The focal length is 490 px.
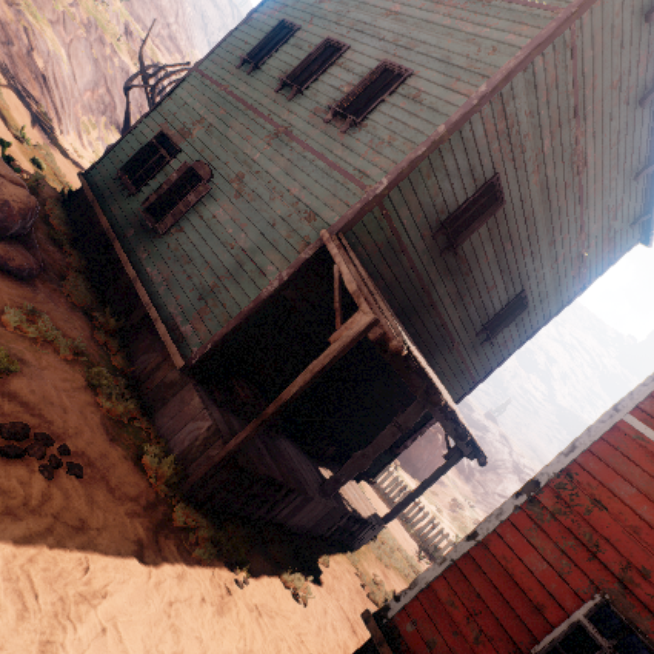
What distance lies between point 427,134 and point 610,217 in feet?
22.5

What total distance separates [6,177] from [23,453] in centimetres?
552

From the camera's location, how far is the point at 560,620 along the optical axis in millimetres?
5249

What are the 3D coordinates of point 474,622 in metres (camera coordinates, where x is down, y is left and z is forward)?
(3.42, -1.70, 5.65)

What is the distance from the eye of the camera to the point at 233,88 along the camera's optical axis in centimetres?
1138

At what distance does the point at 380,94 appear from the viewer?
15.1 meters

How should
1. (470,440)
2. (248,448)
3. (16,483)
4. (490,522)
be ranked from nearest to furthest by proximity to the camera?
(16,483), (490,522), (248,448), (470,440)

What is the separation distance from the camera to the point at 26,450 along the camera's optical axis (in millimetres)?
4808

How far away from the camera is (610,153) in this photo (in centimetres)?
1055

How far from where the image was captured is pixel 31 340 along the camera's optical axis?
6638 mm

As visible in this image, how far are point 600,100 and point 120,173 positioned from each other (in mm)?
10308

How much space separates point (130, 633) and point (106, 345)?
5.59 m

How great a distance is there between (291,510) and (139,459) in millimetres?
3003

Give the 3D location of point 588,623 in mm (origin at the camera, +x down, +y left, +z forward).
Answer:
(3073, -2691, 5085)

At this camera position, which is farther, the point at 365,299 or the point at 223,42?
the point at 223,42

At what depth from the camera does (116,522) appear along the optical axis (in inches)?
201

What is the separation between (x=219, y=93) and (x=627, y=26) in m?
8.12

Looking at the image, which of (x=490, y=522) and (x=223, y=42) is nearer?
(x=490, y=522)

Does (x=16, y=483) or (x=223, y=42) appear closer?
(x=16, y=483)

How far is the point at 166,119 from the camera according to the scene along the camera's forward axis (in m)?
12.1

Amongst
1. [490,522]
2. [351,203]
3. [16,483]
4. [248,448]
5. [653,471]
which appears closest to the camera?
[16,483]

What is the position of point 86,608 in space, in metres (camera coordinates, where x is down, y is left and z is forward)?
(2.33, 1.99, 3.95)

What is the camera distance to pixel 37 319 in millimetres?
7113
